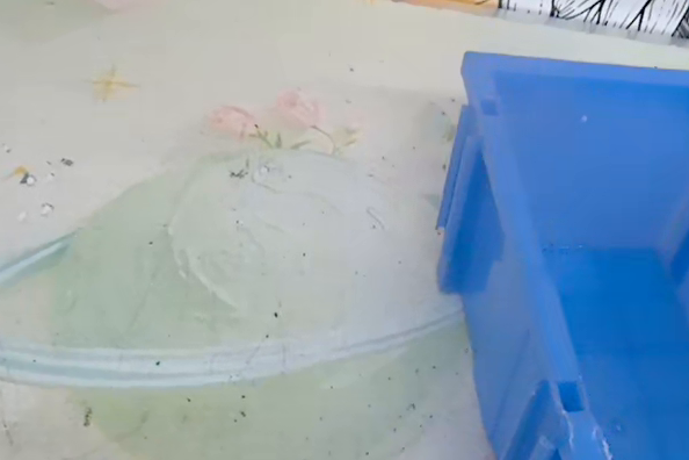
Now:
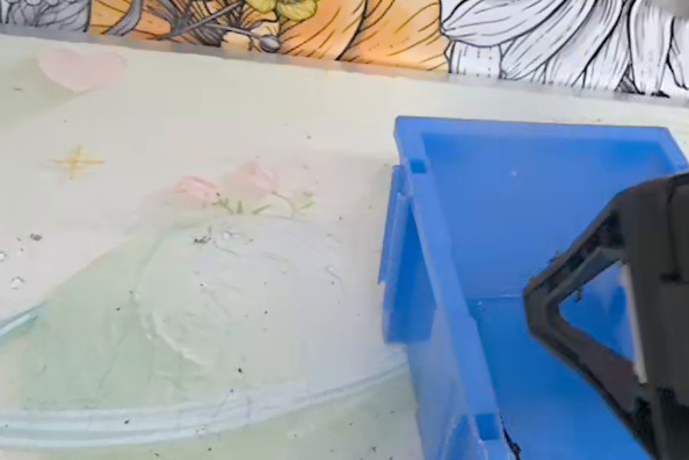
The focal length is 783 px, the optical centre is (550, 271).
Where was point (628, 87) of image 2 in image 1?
[685, 32]
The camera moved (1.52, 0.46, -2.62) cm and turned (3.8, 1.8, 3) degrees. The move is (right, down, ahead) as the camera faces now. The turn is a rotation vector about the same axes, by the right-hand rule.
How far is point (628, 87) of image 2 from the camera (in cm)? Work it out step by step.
In image 1: (685, 32)
Lens distortion: small, but non-square pixels can throw off triangulation
Depth ≈ 70.7 cm
